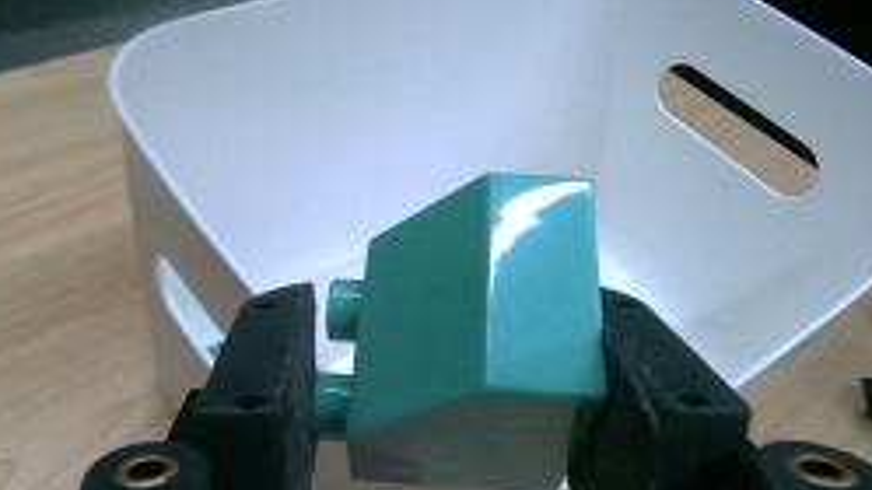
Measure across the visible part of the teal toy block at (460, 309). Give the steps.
Physical size ≈ 4.0 cm
Edge pixels: (460, 190), (460, 484)
Apparent size = 484 - 190 = 294 px
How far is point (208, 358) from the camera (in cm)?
22.6
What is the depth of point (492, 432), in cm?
9.2
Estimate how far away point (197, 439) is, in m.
0.075
